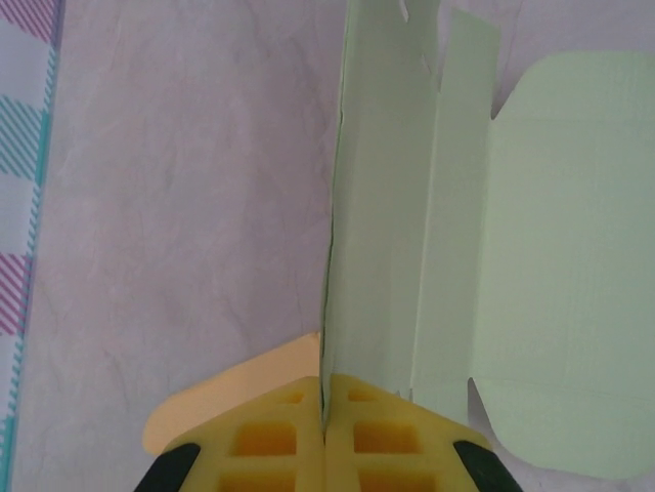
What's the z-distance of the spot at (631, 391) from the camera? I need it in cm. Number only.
19.5
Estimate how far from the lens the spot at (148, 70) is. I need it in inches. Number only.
15.5
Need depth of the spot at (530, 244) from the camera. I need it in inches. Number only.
8.5
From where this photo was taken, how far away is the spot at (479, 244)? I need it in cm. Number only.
22.4
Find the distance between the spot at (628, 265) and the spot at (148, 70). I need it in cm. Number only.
42.0
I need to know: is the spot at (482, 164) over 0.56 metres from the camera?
No.
